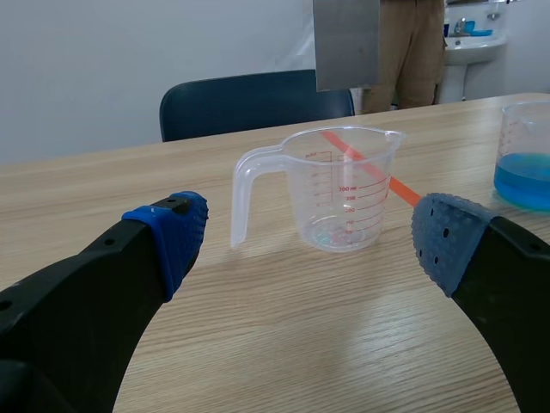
Work out how far pixel <345, 282> is from the camera's viewpoint. (in metres) Just the number. -> 0.256
What depth would a depth sensor at the camera report for pixel <50, 118>, in metres? Just the number. -> 0.809
How much extra depth does pixel <283, 121> have over pixel <194, 155>, in metres? Just the number. -> 0.178
Which one is closer up, pixel <15, 156> or pixel <238, 230>? -> pixel <238, 230>
